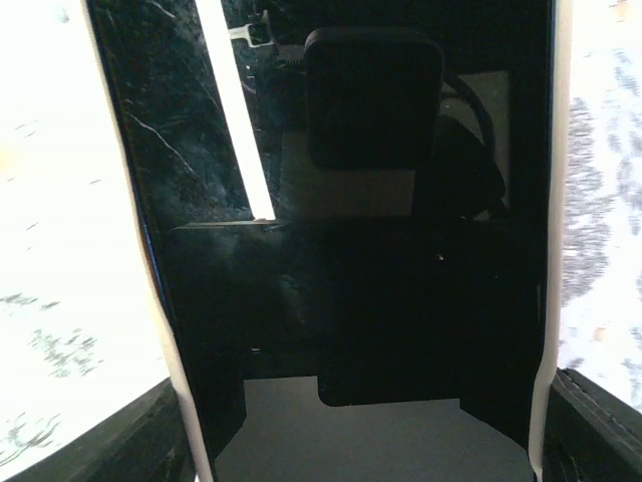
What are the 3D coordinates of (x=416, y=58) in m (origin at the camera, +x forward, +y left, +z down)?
(0.066, -0.015, -0.028)

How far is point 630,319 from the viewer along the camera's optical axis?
0.23m

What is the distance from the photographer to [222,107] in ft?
0.23

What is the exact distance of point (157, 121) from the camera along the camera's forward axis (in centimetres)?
6.9

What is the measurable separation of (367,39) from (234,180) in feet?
0.10

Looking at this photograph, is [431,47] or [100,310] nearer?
[431,47]

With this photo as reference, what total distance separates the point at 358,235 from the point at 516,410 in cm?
4.8

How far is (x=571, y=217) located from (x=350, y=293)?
186 millimetres

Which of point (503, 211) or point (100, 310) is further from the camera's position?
point (100, 310)

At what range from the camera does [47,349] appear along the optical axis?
149 mm

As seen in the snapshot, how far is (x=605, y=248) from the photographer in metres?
0.22

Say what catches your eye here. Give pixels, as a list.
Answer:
- phone case [553, 201]

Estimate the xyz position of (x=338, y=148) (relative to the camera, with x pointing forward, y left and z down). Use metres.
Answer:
(0.070, -0.003, -0.015)

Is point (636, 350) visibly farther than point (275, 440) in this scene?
Yes

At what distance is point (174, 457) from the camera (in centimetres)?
8.7

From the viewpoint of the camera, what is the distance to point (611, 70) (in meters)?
0.21

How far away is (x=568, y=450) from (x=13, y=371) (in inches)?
6.35

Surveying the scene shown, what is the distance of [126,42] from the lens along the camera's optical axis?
0.07 meters
